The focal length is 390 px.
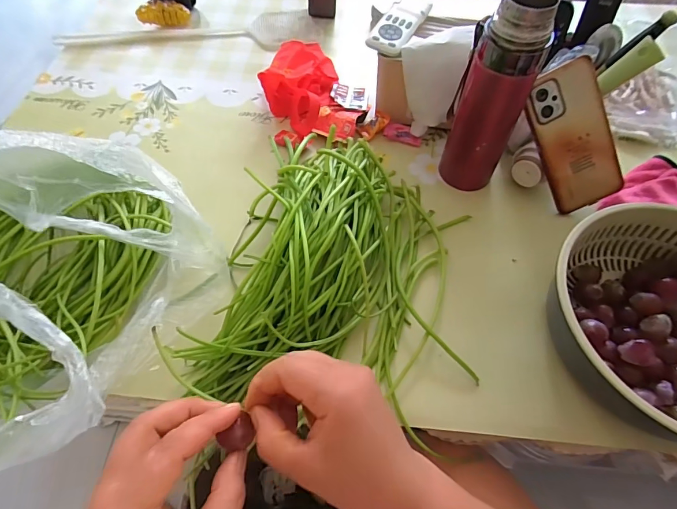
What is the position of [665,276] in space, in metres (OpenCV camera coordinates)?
(0.334, 0.022, 0.399)

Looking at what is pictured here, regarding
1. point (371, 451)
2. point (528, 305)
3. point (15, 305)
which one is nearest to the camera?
point (371, 451)

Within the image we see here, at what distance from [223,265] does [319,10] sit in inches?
21.56

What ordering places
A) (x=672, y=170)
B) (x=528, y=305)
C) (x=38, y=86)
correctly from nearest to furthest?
(x=528, y=305) < (x=672, y=170) < (x=38, y=86)

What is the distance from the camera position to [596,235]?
41.8cm

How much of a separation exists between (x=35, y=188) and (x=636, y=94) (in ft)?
2.530

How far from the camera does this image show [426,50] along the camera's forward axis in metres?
0.472

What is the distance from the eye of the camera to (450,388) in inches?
14.90

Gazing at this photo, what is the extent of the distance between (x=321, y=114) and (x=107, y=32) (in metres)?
0.451

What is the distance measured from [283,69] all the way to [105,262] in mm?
390

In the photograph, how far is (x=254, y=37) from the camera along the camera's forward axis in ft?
2.281

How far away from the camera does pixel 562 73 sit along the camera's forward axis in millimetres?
423

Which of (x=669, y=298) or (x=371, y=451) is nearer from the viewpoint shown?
(x=371, y=451)

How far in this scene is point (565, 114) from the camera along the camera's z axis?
0.437 metres

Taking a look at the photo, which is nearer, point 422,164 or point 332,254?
point 332,254

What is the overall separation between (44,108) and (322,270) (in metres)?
0.529

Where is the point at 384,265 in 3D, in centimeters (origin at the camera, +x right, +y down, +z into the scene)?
(5.0, 1.2, 42.8)

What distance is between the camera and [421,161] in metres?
0.539

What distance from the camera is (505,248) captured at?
46.7 centimetres

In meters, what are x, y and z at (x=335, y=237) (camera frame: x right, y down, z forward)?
(-0.003, -0.017, 0.398)

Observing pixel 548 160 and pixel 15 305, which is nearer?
pixel 15 305

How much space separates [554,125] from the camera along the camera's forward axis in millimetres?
444

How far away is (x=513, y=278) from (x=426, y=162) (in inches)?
7.69
